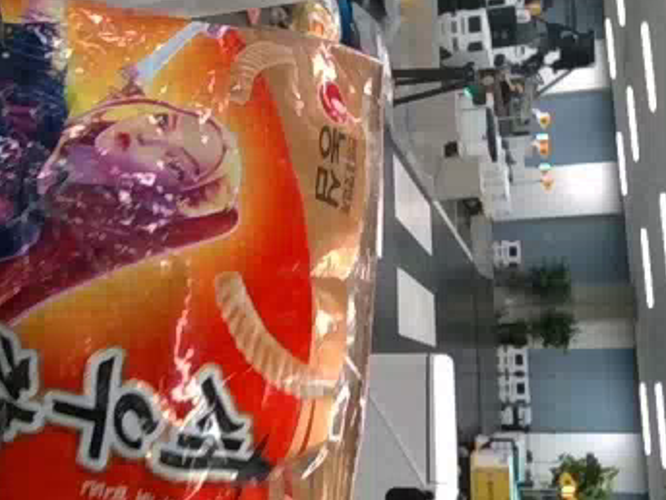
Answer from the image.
how far away is the orange-red snack bag seen at column 155, row 320 from the camera in this shot
A. 20.4 centimeters B. 42.6 centimeters

A.

how much farther is pixel column 215, row 59 compared to pixel column 4, row 241
A. 3.2 centimeters B. 6.7 centimeters

A.

For this photo, is pixel column 310, row 196 or pixel column 62, row 245 closer to the camera?
A. pixel column 310, row 196 B. pixel column 62, row 245

B.

